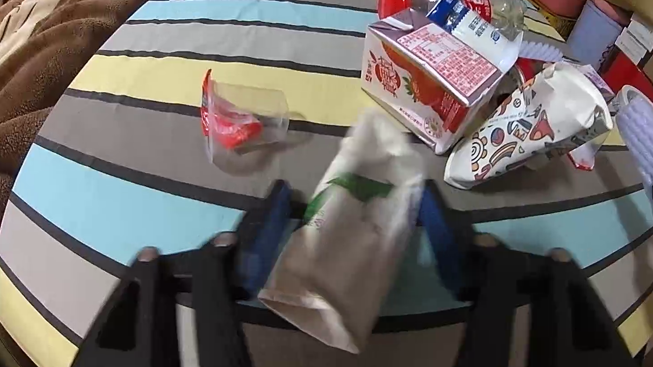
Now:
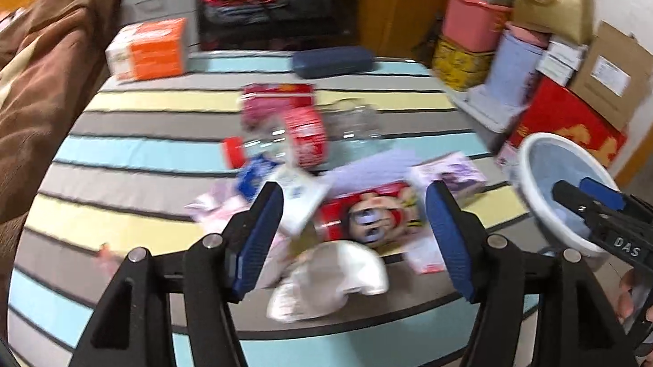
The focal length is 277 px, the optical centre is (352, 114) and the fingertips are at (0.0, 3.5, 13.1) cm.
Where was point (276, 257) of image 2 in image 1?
[492, 91]
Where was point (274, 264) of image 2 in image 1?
[490, 94]
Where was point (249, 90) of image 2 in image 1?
out of view
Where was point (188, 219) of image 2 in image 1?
[328, 72]
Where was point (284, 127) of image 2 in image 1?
out of view
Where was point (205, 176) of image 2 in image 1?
[345, 34]
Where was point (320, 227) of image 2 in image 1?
[521, 74]
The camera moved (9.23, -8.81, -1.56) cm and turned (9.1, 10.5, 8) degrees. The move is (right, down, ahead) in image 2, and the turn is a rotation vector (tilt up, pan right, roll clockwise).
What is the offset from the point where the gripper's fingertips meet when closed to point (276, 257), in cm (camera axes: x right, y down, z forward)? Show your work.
Match in image 1: (492, 91)
Lens distortion: too large to triangulate
Estimated depth ≈ 15.3 cm
Right of the camera ≈ -4.8 cm
Down from the camera ≈ 9.0 cm
From the fingertips = (right, down, depth) − fingertips = (-4.8, 9.0, 15.3) − (0.0, 3.5, 13.1) = (-4.8, 5.5, 2.2) cm
Between the fingers? no
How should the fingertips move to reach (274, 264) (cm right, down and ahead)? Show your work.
Match in image 1: (490, 94)
Lens distortion: too large to triangulate
Estimated depth ≈ 15.5 cm
Right of the camera ≈ -5.1 cm
Down from the camera ≈ 9.7 cm
From the fingertips = (right, down, depth) − fingertips = (-5.1, 9.7, 15.5) − (0.0, 3.5, 13.1) = (-5.1, 6.2, 2.4) cm
Between the fingers? no
